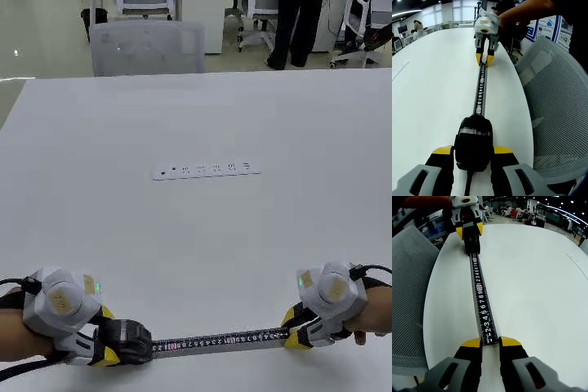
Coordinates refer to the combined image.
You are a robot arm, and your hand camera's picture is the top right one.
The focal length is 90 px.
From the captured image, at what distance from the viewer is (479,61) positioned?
12.01 inches

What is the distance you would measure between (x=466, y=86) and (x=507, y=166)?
0.228 meters

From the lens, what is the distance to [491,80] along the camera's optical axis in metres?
0.277

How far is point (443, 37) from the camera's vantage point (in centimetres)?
62.4

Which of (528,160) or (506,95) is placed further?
(506,95)

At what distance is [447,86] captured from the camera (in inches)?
9.16

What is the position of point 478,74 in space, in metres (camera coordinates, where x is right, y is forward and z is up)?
(-0.040, 0.288, 0.082)

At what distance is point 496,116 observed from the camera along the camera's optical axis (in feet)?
0.664

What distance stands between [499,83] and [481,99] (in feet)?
0.300

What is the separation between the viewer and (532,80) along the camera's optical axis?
0.932 feet

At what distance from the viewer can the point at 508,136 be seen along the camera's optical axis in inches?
6.98

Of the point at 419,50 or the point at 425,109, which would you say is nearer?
the point at 425,109

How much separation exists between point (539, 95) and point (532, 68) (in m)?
0.117

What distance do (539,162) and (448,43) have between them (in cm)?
79.6

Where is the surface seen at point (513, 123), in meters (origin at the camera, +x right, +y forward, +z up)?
(0.057, 0.200, -0.060)

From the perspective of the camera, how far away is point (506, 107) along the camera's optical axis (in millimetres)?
222

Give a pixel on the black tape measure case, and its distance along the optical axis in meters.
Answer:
(473,140), 0.087 meters

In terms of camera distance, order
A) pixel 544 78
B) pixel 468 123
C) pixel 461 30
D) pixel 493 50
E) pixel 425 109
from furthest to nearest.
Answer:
pixel 461 30, pixel 493 50, pixel 544 78, pixel 425 109, pixel 468 123
